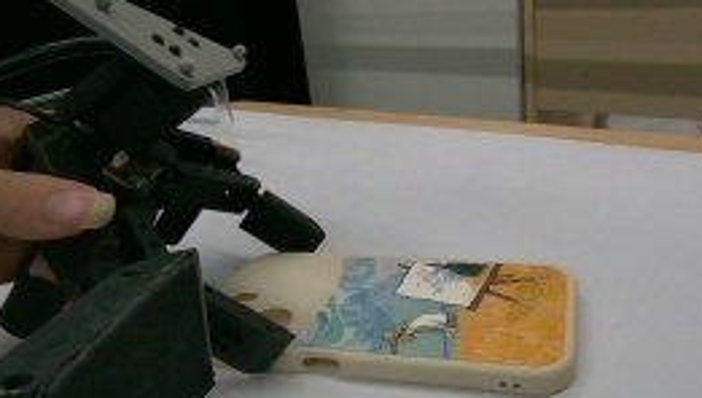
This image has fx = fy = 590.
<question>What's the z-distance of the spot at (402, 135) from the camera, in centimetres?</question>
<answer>51.5</answer>
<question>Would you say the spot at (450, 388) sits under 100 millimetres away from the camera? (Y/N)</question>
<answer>N</answer>
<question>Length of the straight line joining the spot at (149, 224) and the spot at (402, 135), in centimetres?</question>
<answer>30.7</answer>
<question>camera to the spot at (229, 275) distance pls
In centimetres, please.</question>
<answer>32.9</answer>
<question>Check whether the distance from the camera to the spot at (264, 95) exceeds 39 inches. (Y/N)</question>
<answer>Y</answer>
